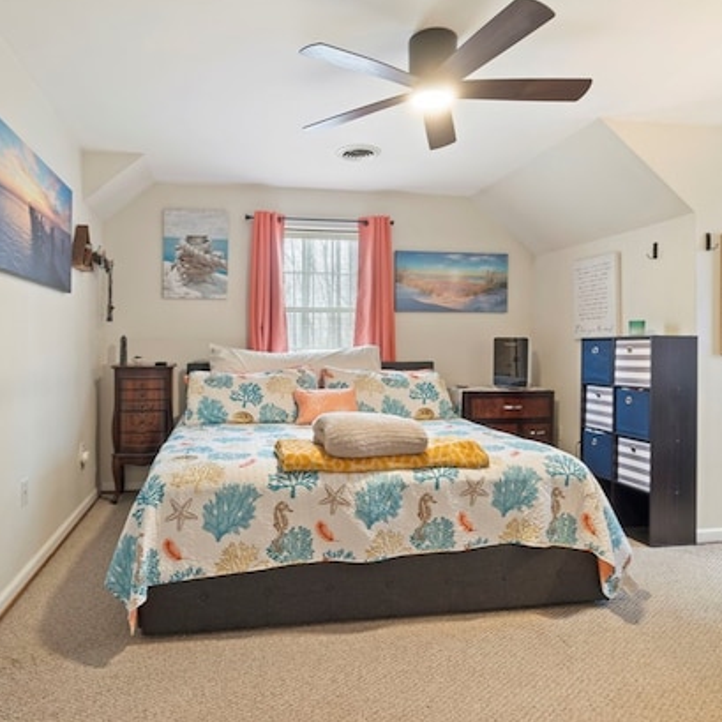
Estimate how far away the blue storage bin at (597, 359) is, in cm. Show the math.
Endpoints: (598, 338), (598, 385)
Actual span ≈ 30.9 cm
Apparent span = 385 − 338 = 47 px
Focal length ≈ 520 px
Depth = focal length × actual span / apparent span = 520 × 30.9 / 47 = 341.9 cm
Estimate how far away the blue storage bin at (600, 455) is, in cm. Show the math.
Endpoints: (599, 431), (599, 479)
Actual span ≈ 31.4 cm
Apparent span = 479 − 431 = 48 px
Depth = focal length × actual span / apparent span = 520 × 31.4 / 48 = 340.2 cm
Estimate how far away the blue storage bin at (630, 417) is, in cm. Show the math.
Endpoints: (632, 387), (632, 438)
Actual span ≈ 30.2 cm
Apparent span = 438 − 387 = 51 px
Depth = focal length × actual span / apparent span = 520 × 30.2 / 51 = 307.9 cm
